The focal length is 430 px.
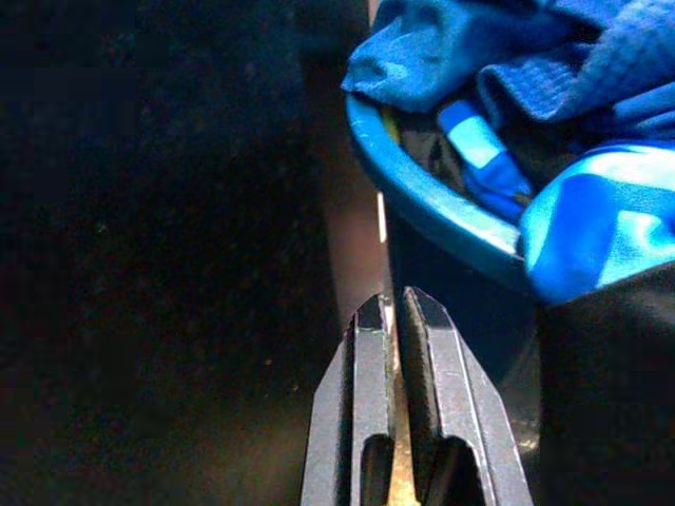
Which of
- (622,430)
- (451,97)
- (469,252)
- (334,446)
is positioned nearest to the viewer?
(334,446)

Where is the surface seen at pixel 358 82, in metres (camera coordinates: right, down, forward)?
(0.008, -0.088, 0.215)

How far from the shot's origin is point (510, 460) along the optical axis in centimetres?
6.5

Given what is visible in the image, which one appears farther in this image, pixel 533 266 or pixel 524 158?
pixel 524 158

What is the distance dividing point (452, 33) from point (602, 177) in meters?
0.097

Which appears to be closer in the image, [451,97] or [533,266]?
[533,266]

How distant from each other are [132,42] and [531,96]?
0.466 feet

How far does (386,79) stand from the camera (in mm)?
200

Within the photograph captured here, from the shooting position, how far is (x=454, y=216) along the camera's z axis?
14.5 cm

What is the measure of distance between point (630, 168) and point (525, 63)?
79 millimetres

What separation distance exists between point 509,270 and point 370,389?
0.077 meters

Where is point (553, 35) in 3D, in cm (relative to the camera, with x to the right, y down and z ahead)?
(8.4, -8.9, 17.1)

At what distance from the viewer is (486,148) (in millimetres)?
177

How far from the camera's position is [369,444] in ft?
0.225

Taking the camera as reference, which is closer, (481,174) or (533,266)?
(533,266)

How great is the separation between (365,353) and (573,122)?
13.3 cm

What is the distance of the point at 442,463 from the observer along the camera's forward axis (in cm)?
7.0

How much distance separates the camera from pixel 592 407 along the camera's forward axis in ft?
0.361

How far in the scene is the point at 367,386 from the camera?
7.6cm

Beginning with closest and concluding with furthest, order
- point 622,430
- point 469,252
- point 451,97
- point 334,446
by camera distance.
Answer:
1. point 334,446
2. point 622,430
3. point 469,252
4. point 451,97

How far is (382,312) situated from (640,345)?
61mm

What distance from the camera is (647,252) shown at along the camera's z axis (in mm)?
102

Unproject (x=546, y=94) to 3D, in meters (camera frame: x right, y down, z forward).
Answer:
(0.078, -0.063, 0.164)
